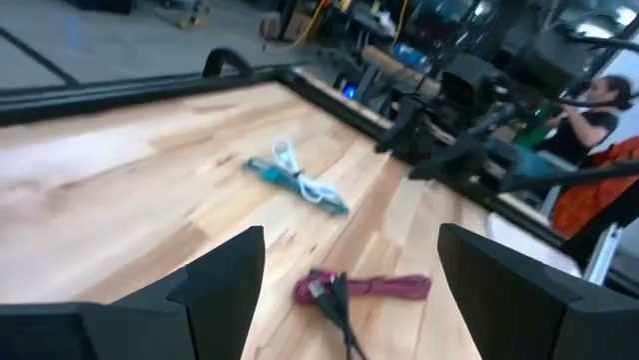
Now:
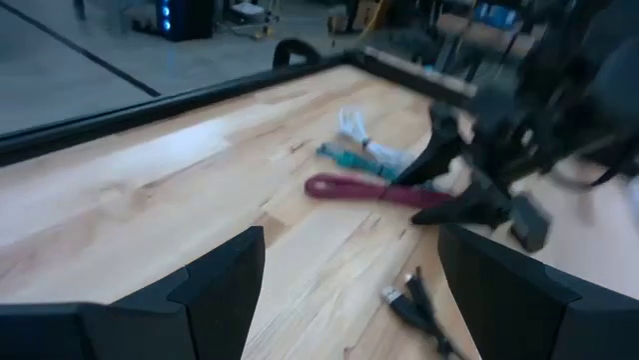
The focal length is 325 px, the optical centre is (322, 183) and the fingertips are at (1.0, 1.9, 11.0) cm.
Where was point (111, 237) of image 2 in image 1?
[23, 239]
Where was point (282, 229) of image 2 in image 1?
[204, 239]
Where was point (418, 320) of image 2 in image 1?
[335, 315]
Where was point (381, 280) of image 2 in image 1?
[294, 287]
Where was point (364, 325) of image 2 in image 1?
[276, 325]
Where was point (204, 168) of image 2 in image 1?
[127, 173]
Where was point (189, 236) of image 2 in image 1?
[111, 242]
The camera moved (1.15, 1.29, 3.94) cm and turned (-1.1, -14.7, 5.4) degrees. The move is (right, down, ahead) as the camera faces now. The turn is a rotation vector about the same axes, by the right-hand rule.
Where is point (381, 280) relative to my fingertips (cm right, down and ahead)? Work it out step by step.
Match in image 1: (294, 287)
Lens distortion: small
Corrected for the turn = (294, 287) rotated by (1.1, 14.7, -5.4) degrees = (388, 280)
Parallax in x = 388 - 381 = 7 px, too small to triangulate
Estimated depth ≈ 26.6 cm
Right of the camera = (x - centre x) × depth / focal length = (381 - 322) × 26.6 / 325 = 4.8 cm
Down from the camera = (y - centre y) × depth / focal length = (280 - 183) × 26.6 / 325 = 7.9 cm
From the fingertips = (right, down, depth) - fingertips = (4.8, 7.9, 26.6) - (1.0, 1.9, 11.0) = (3.8, 6.0, 15.6) cm
Is that point where the fingertips would close? no
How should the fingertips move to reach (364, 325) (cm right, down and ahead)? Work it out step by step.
Match in image 1: (276, 325)
Lens distortion: small
Corrected for the turn = (276, 325) rotated by (1.1, 14.7, -5.4) degrees = (373, 318)
Parallax in x = 373 - 364 = 9 px, too small to triangulate
Estimated depth ≈ 23.0 cm
Right of the camera = (x - centre x) × depth / focal length = (364 - 322) × 23.0 / 325 = 3.0 cm
Down from the camera = (y - centre y) × depth / focal length = (325 - 183) × 23.0 / 325 = 10.0 cm
From the fingertips = (right, down, depth) - fingertips = (3.0, 10.0, 23.0) - (1.0, 1.9, 11.0) = (2.0, 8.1, 12.0) cm
Is that point where the fingertips would close? no
